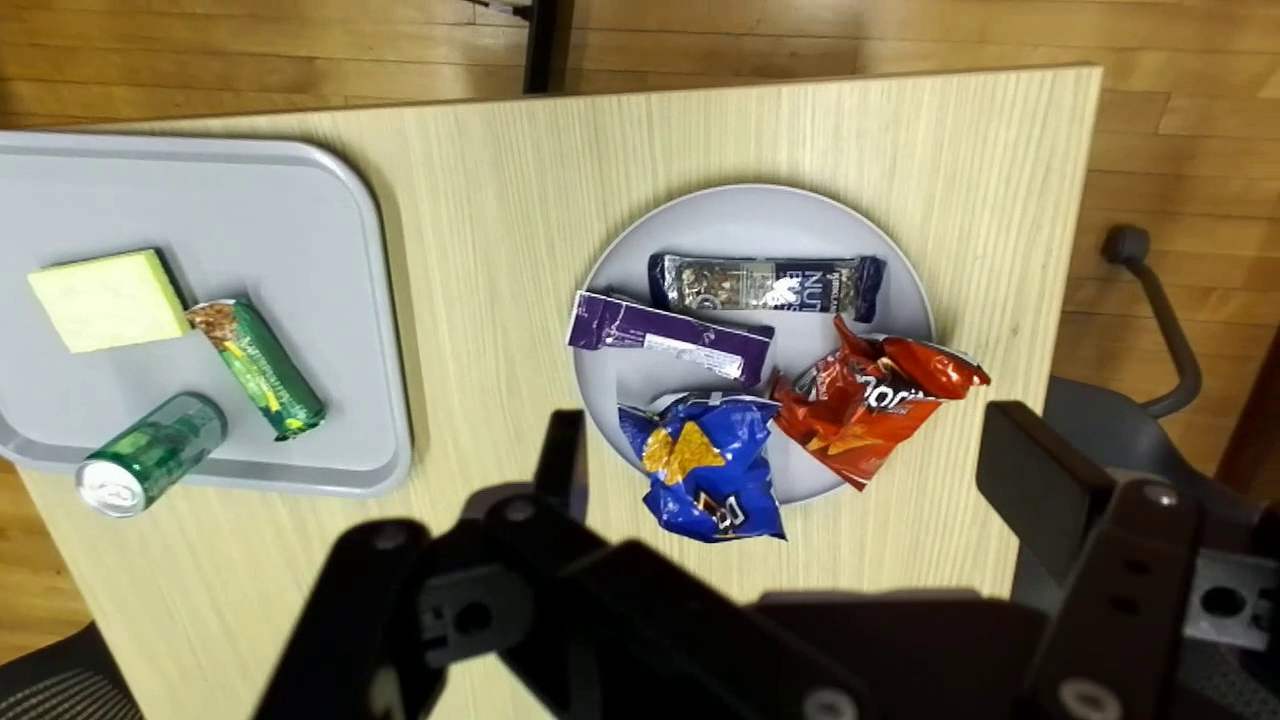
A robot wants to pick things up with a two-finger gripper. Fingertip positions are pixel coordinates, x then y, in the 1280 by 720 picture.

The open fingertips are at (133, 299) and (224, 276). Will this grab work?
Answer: No

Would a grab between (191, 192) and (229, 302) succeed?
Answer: No

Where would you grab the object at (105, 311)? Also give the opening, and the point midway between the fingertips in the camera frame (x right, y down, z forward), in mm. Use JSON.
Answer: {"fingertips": [[191, 343], [201, 284]], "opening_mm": 57, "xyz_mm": [-363, -30, 589]}

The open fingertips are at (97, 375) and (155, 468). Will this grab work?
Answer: No

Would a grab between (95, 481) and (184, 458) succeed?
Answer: Yes

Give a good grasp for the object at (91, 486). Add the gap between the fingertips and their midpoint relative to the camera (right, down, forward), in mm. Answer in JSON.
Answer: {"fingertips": [[98, 431], [175, 501]], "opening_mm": 77, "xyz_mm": [-398, 90, 571]}

